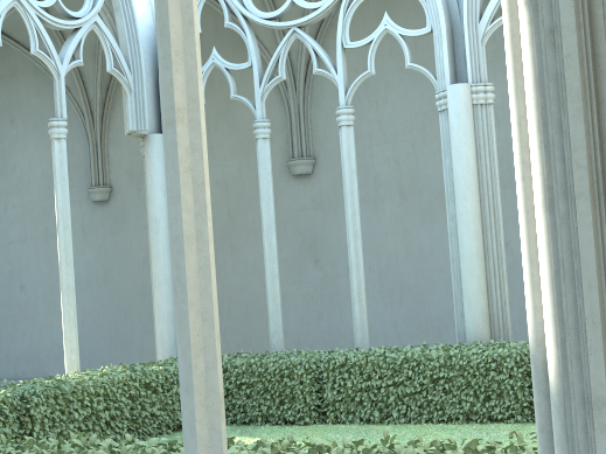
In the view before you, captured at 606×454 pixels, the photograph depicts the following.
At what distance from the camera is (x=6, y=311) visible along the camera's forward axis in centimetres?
2202

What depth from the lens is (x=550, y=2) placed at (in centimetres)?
346

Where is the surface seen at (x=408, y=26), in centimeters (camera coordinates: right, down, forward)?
(180, -343, 1771)

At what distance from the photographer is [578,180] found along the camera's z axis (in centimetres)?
333

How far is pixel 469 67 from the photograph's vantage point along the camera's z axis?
12617 millimetres

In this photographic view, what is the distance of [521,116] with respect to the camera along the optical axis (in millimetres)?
3724

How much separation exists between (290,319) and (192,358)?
567 inches

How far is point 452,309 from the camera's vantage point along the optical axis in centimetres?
1720

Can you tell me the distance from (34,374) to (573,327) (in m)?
19.5

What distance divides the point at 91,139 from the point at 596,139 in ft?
59.7

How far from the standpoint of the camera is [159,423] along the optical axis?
12757 millimetres

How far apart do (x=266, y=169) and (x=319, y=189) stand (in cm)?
441

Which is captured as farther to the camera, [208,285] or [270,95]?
[270,95]

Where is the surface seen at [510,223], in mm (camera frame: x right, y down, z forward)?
(3386, -56, 16755)

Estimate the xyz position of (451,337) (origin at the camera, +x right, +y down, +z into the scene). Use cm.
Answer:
(248, 185, 1721)

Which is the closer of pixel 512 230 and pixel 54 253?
pixel 512 230

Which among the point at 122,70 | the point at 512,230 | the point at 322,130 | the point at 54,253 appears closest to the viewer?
the point at 122,70

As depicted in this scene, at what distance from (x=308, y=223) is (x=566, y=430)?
1509 centimetres

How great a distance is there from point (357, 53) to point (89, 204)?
652 cm

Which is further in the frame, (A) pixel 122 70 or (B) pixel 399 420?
(A) pixel 122 70

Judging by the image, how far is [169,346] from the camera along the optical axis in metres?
14.5

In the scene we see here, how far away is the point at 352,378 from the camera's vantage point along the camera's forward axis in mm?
12268

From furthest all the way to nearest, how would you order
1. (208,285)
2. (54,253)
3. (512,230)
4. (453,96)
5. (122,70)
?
(54,253) → (512,230) → (122,70) → (453,96) → (208,285)
